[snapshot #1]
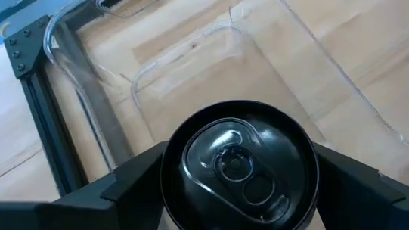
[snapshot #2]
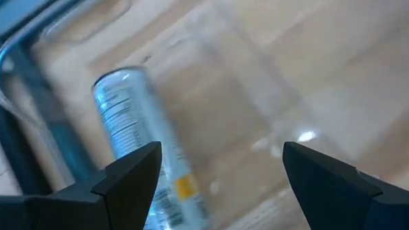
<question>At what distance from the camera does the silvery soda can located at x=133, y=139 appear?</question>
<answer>18.3 cm</answer>
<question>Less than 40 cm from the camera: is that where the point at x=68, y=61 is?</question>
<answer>yep</answer>
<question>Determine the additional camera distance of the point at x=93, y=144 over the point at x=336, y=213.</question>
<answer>18.3 cm</answer>
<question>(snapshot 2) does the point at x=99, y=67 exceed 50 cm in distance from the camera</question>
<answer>nope</answer>
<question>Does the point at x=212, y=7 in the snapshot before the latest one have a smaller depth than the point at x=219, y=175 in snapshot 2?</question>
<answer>nope</answer>
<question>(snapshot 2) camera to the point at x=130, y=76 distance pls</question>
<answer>19.6 cm</answer>
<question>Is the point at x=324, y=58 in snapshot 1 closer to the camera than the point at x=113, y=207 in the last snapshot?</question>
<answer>nope</answer>
